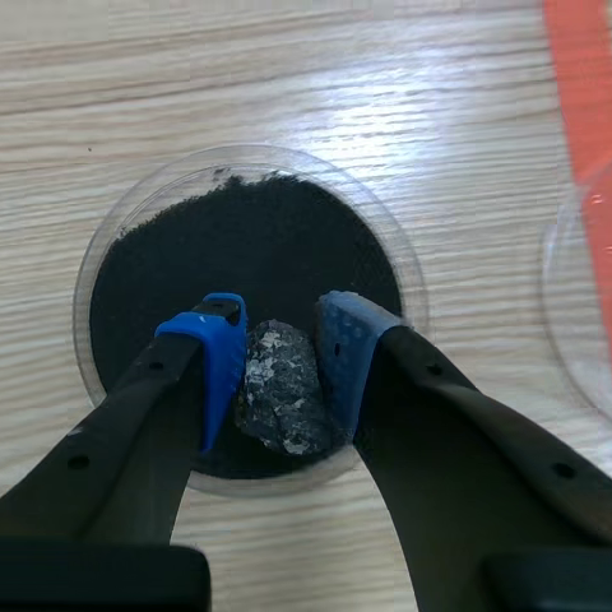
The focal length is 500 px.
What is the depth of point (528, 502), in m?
0.074
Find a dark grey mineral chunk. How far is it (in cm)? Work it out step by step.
Position in the image: (279, 404)
Edge pixels: (237, 399), (318, 380)
Span in the image = sqrt((318 - 237)**2 + (399 - 380)**2) = 83 px
True span ~ 2.5 cm
Depth = focal length * true span / span in the image = 500 * 2.5 / 83 = 15.1 cm
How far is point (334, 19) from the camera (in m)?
0.153
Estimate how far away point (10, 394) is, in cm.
13.7
